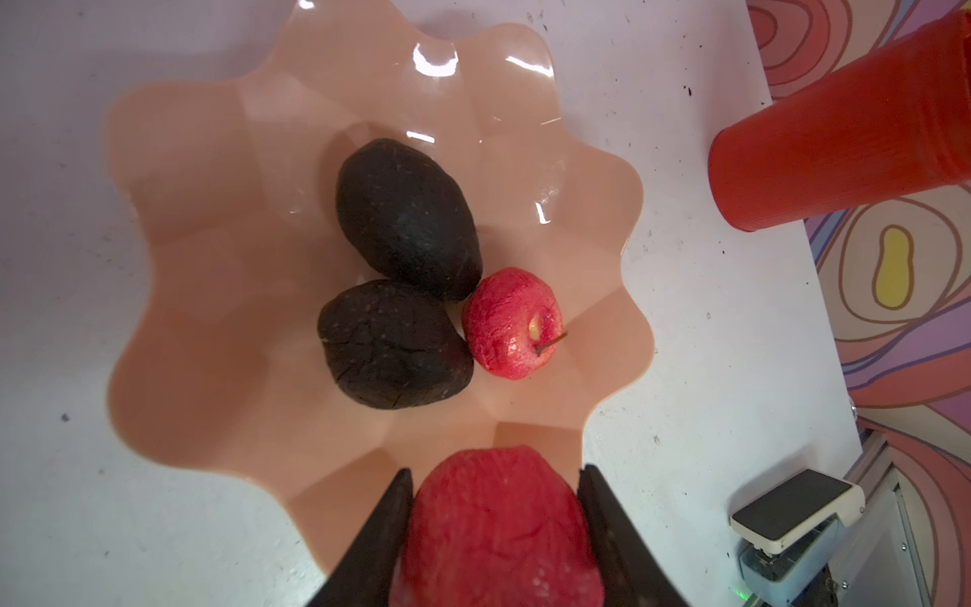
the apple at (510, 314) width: 5.4 centimeters
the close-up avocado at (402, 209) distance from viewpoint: 15.5 centimeters
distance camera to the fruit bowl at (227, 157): 14.3 centimeters
